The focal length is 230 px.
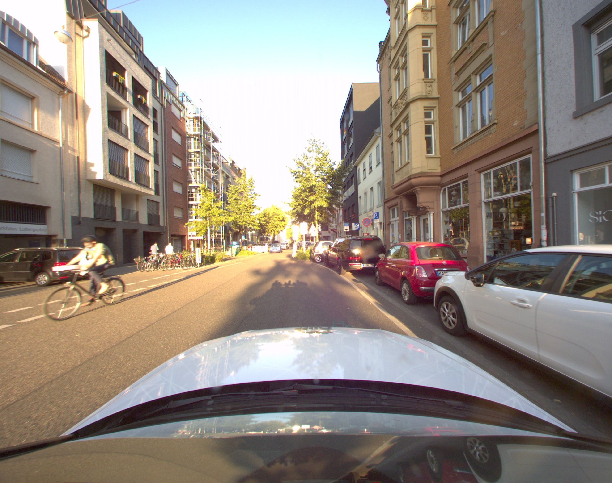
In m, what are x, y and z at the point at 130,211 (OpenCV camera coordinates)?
(-14.82, -2.33, 18.84)

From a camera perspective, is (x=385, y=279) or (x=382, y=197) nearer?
(x=385, y=279)

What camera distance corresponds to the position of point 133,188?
55.8 ft

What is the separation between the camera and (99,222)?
49.9ft

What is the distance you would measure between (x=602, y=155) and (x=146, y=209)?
83.6 ft

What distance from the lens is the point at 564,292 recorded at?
2132 mm

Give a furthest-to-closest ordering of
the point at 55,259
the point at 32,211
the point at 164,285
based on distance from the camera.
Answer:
the point at 32,211 > the point at 55,259 > the point at 164,285

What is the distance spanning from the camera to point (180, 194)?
84.0ft

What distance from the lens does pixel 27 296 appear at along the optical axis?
7890 mm

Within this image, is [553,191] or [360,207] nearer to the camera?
[553,191]

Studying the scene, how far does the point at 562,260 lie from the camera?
226cm

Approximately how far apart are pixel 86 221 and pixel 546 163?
2192 centimetres

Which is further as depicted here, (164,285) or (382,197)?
(382,197)

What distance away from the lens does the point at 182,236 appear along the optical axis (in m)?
26.5

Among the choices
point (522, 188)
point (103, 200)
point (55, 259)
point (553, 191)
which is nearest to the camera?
point (553, 191)

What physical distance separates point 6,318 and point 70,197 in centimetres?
1139

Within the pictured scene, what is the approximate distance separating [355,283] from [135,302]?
662 centimetres

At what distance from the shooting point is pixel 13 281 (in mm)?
9932

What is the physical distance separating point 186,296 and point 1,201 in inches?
459

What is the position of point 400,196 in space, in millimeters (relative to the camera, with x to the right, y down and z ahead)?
(5107, -2435, 12939)

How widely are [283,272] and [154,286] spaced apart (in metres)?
5.24

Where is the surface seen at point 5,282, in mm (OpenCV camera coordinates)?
(-13186, 1798, 9917)

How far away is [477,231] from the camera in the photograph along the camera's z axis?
28.8 feet
